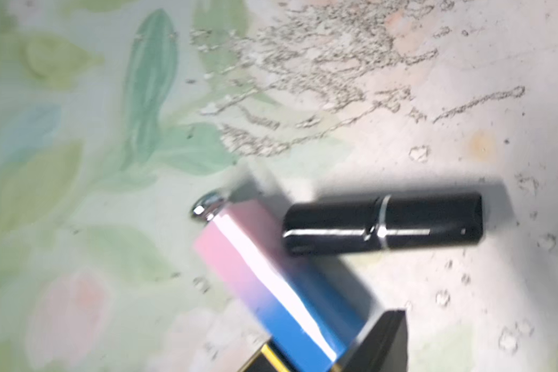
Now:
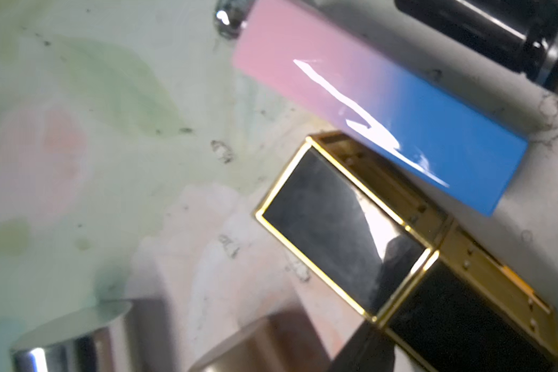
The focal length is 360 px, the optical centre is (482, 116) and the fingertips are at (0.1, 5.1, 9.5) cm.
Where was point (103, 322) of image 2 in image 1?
out of view
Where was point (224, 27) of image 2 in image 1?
[196, 215]
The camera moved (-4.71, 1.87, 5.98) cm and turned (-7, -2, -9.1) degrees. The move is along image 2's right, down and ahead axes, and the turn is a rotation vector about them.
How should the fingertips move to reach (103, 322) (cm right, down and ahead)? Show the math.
Match in image 1: out of view, so can't triangulate
Depth by eye ≈ 9.7 cm
Right of the camera ≈ -10.3 cm
Down from the camera ≈ 5.2 cm
Offset = (right, down, depth) - fingertips = (-10.3, 5.2, 9.7) - (0.1, 5.1, 9.5) = (-10.4, 0.1, 0.2) cm
Between the fingers? no
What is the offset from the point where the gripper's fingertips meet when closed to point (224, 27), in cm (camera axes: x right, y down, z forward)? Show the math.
Match in image 1: (196, 215)
Lens distortion: small, but non-square pixels can throw off triangulation
Depth by eye ≈ 9.1 cm
Right of the camera ≈ -6.6 cm
Down from the camera ≈ -2.1 cm
Offset = (right, down, depth) - fingertips = (-6.6, -2.1, 9.1) - (0.1, 5.1, 9.5) = (-6.7, -7.2, -0.4) cm
Between the fingers? no
